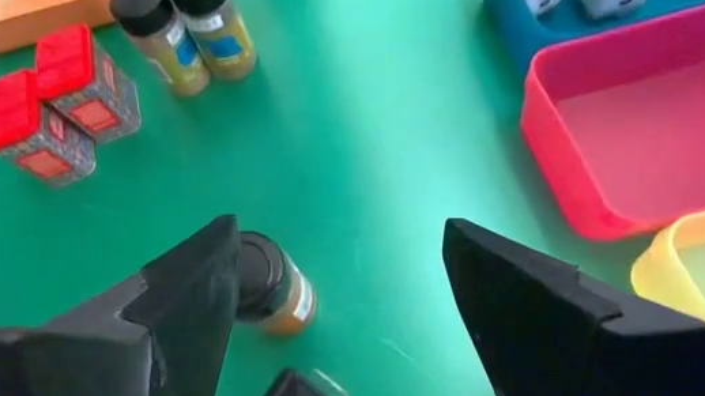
[request] If arms enter from the left and right edges of the photo and the nearer arm always does the grasp, should the left arm take the pink bin @ (629, 108)?
[reply] No.
[request] Taking min over x of the image's centre point and the pink bin @ (629, 108), which would be picked, the centre or the object?
[reply] The centre.
